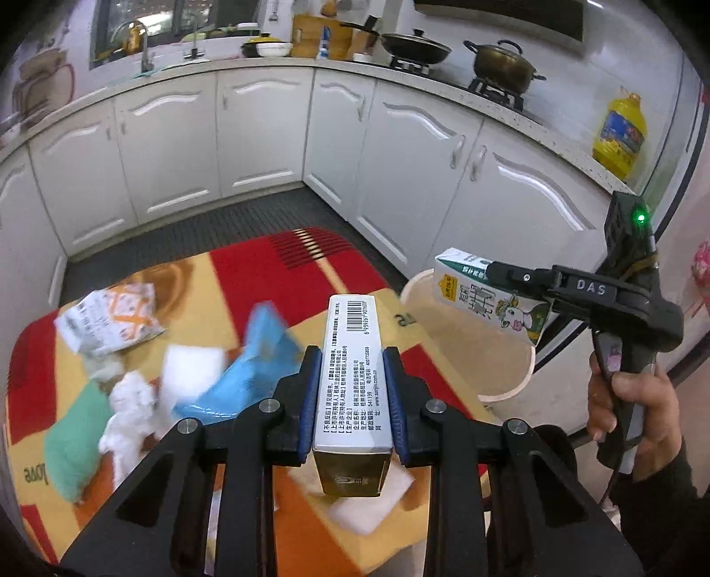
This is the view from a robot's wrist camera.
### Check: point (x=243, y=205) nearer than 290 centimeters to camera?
Yep.

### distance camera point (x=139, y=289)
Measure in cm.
Close to 24 centimeters.

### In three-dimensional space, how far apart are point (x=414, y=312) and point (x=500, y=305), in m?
About 0.32 meters, straight-line.

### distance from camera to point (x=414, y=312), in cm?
Around 52 centimeters.

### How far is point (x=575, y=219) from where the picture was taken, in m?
Around 0.45 meters.

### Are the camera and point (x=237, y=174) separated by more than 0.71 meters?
Yep.

